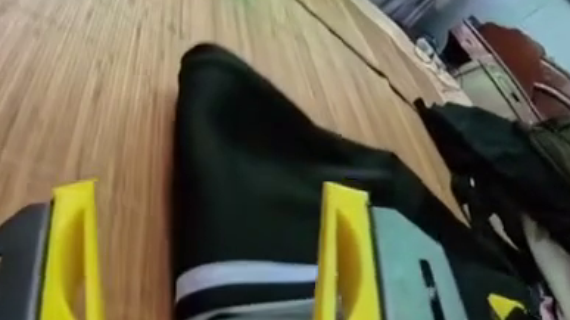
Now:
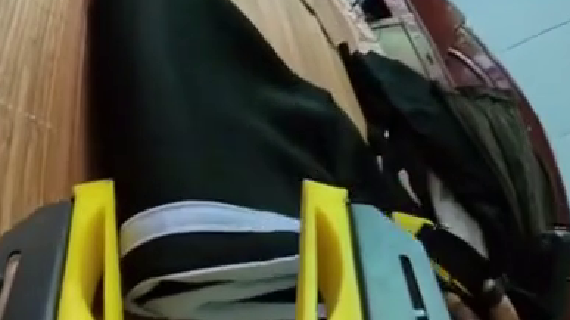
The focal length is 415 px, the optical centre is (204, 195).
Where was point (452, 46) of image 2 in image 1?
[538, 80]
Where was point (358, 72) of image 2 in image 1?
[437, 126]
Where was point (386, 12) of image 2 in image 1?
[465, 57]
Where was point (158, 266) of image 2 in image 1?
[204, 299]
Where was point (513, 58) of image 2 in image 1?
out of view
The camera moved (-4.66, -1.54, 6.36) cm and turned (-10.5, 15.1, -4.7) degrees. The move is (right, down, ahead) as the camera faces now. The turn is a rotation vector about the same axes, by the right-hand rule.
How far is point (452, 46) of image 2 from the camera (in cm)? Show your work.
Match in image 1: (538, 80)
Lens distortion: too large to triangulate
Depth by eye ≈ 223.5 cm
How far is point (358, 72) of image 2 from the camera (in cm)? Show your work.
Match in image 1: (437, 126)
Lens distortion: too large to triangulate
Depth by eye ≈ 116.7 cm
